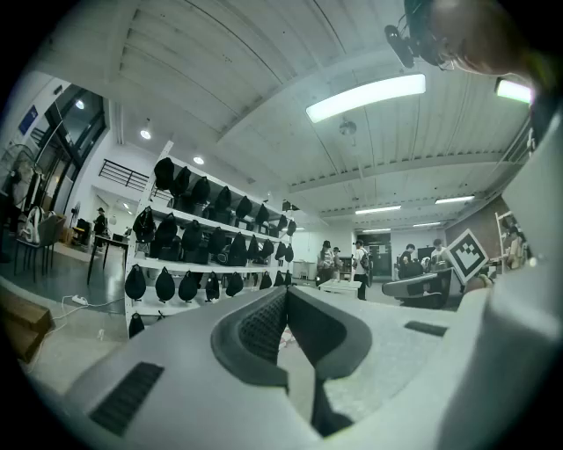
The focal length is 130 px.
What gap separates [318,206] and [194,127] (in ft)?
12.458

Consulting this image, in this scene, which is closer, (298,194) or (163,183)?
(163,183)

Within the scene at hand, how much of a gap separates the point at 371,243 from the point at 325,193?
3.114 metres

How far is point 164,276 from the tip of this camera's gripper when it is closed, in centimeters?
109.4

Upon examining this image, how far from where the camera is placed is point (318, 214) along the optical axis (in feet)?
14.580

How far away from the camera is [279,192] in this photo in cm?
288.2

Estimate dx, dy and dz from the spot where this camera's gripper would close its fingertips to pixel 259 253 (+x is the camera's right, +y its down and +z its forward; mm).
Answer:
(-284, 308, 1387)

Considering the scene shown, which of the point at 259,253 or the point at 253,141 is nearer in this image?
the point at 259,253

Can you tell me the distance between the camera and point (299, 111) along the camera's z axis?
134.7cm

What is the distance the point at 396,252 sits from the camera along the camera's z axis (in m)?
4.112

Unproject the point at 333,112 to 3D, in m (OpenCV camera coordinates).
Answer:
(0.486, -1.058, 1.009)

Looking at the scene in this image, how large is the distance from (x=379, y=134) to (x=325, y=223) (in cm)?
340.6

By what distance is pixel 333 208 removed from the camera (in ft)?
13.895

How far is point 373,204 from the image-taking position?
11.765 feet

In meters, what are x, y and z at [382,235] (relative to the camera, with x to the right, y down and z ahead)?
(3.860, 0.532, 4.466)

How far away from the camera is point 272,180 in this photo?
2.808 metres

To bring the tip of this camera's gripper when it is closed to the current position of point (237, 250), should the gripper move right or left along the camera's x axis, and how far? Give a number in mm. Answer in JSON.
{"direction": "left", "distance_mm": 465}

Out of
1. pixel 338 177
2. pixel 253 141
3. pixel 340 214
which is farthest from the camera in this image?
pixel 340 214

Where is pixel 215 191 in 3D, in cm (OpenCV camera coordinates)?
(-74.4, -34.8, 136.6)

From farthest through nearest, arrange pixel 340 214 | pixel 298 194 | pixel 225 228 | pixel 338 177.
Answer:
pixel 340 214
pixel 298 194
pixel 338 177
pixel 225 228

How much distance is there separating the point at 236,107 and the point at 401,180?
3.353 metres

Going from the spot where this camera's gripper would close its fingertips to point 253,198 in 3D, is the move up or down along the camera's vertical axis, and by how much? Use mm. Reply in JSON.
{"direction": "up", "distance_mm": 348}

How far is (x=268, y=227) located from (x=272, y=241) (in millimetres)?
271

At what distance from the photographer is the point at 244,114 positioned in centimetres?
134.7

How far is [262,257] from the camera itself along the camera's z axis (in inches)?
64.95

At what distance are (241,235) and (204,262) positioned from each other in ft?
1.570

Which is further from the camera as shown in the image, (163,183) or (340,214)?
(340,214)
